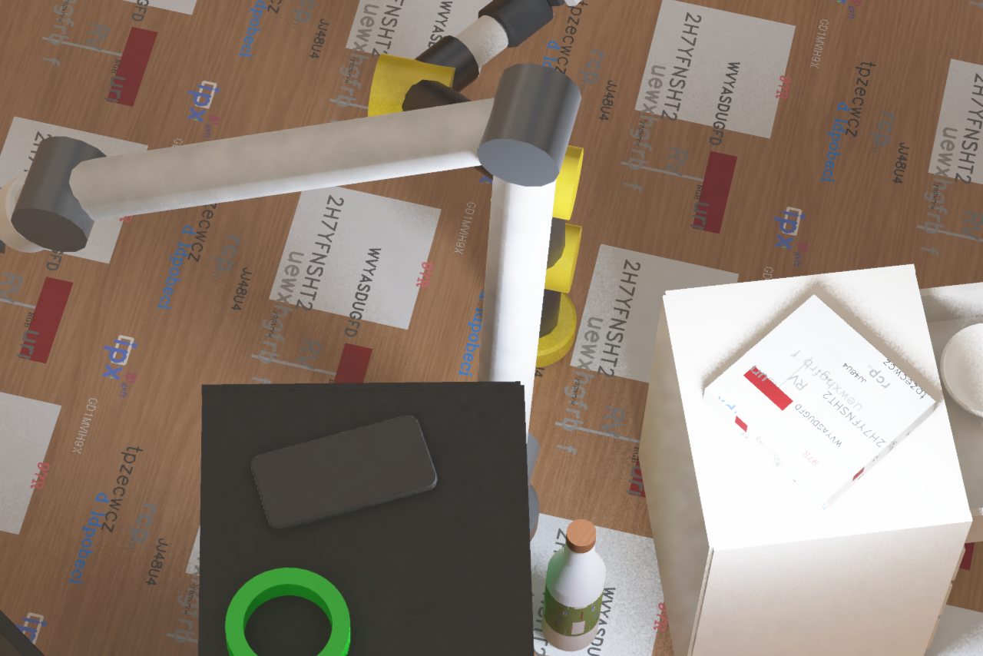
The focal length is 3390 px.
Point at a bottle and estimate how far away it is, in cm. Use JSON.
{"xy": [574, 590], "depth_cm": 344.4}
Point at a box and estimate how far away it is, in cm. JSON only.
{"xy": [819, 401], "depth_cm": 329.1}
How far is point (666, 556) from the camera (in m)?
3.553
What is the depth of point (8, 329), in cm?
373.6
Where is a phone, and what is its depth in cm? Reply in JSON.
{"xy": [343, 472], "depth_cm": 297.1}
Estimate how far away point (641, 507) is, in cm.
365.6
